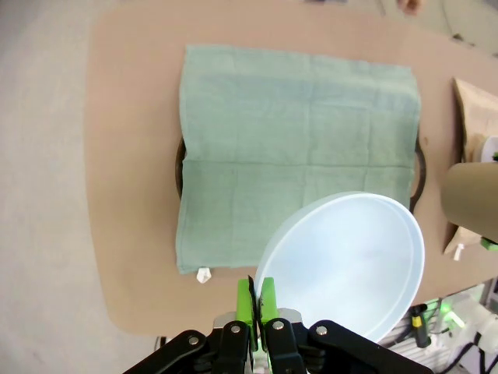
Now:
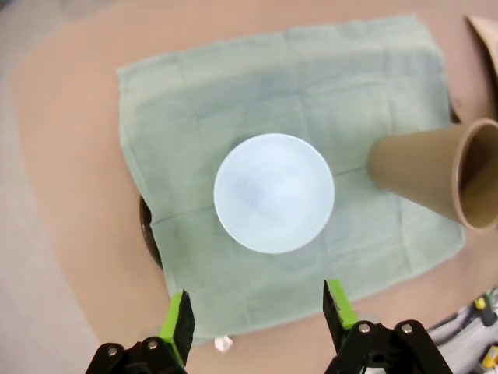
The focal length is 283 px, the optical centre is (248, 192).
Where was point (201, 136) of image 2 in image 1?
[235, 111]
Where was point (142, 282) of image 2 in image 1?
[156, 208]
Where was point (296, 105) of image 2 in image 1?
[306, 109]
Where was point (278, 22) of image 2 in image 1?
[309, 49]
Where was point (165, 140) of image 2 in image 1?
[210, 106]
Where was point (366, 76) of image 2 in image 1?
[359, 102]
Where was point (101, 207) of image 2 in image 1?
[143, 142]
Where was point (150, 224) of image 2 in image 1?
[183, 161]
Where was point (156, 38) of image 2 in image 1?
[221, 32]
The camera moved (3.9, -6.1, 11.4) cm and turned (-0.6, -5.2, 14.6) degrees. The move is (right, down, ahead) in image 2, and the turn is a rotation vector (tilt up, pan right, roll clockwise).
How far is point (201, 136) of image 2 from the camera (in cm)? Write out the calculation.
In image 1: (235, 111)
Lens distortion: small
Corrected for the turn = (235, 111) rotated by (0.6, 5.2, -14.6) degrees = (240, 111)
Shift in x = 240 - 201 = 39 px
Pixels from centre = 240 - 248 = -8 px
Depth = (focal length × move right - pixels from centre × move ahead) / shift = (283 × 3.9 - (-8) × 11.4) / 39 = (1103.7 - (-91.2)) / 39 = 1194.9 / 39 = 30.6 cm
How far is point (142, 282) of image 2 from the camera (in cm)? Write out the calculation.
In image 1: (156, 208)
Lens distortion: too large to triangulate
Estimated depth ≈ 33.0 cm
